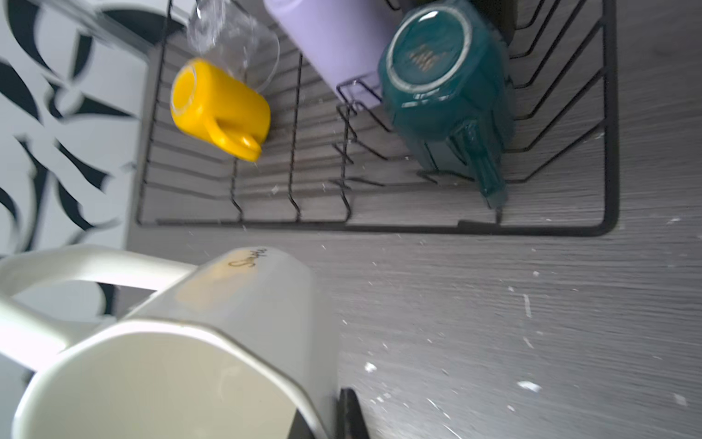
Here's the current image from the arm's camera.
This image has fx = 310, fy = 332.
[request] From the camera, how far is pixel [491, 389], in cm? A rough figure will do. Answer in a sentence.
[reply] In this image, the depth of pixel [491, 389] is roughly 26 cm.
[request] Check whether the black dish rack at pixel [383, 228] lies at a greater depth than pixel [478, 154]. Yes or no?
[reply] Yes.
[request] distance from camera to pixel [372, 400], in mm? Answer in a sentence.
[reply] In this image, the depth of pixel [372, 400] is roughly 308 mm.
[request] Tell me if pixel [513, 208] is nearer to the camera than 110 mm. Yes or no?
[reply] No.
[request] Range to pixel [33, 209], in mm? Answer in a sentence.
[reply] From the lens, pixel [33, 209] is about 535 mm away.
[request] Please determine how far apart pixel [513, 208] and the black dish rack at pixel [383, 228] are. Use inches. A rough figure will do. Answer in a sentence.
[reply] The 3D distance between pixel [513, 208] and the black dish rack at pixel [383, 228] comes to 5 in.
